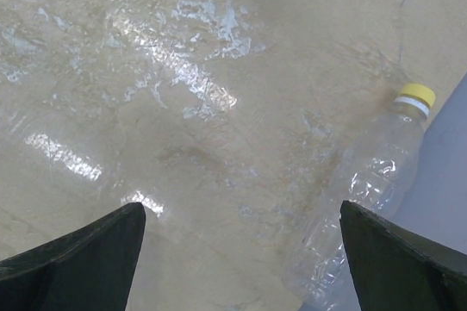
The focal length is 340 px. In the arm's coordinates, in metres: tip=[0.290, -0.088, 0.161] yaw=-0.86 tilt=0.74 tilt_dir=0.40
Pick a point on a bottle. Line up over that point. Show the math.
Bottle: pixel (374, 174)
Going straight down, the gripper lands at: (197, 159)
Error right in the picture ≈ 0.138 m
Error up in the picture ≈ -0.010 m
Picture right, in the arm's axes = (cos(yaw), sin(yaw)) = (cos(-0.86), sin(-0.86)) = (0.652, -0.758)
Picture up, in the arm's axes = (-sin(yaw), cos(yaw)) = (0.758, 0.652)
Move = error right × picture right + error up × picture up = 0.138 × (0.652, -0.758) + (-0.010) × (0.758, 0.652) = (0.082, -0.111) m
New position = tip + move = (0.290, -0.088) + (0.082, -0.111) = (0.372, -0.199) m
Length of the move = √(0.082² + (-0.111)²) = 0.138 m
Lined up before the move (within 0.02 m)? 0.138 ≥ 0.02, so no
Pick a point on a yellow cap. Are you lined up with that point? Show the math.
Yellow cap: pixel (416, 90)
Going straight down, the gripper lands at: (197, 159)
Error right in the picture ≈ 0.184 m
Error up in the picture ≈ 0.058 m
Picture right, in the arm's axes = (cos(yaw), sin(yaw)) = (cos(-0.86), sin(-0.86)) = (0.652, -0.758)
Picture up, in the arm's axes = (-sin(yaw), cos(yaw)) = (0.758, 0.652)
Move = error right × picture right + error up × picture up = 0.184 × (0.652, -0.758) + 0.058 × (0.758, 0.652) = (0.164, -0.102) m
New position = tip + move = (0.290, -0.088) + (0.164, -0.102) = (0.454, -0.190) m
Length of the move = √(0.164² + (-0.102)²) = 0.193 m
Lined up (within 0.02 m)? 0.193 ≥ 0.02, so no
